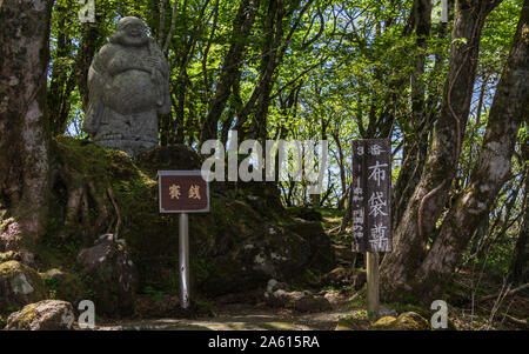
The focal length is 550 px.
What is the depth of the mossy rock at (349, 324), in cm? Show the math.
Endpoints: (336, 323), (367, 323)
Real size ≈ 37.4 cm
Size in the image = 367 - 336 = 31 px
Depth = focal length * real size / size in the image = 550 * 37.4 / 31 = 663.5 cm
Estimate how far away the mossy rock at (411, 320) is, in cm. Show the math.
Endpoints: (396, 321), (428, 322)
Real size ≈ 35.6 cm
Size in the image = sqrt((428 - 396)^2 + (322 - 321)^2) = 32 px
Depth = focal length * real size / size in the image = 550 * 35.6 / 32 = 611.9 cm
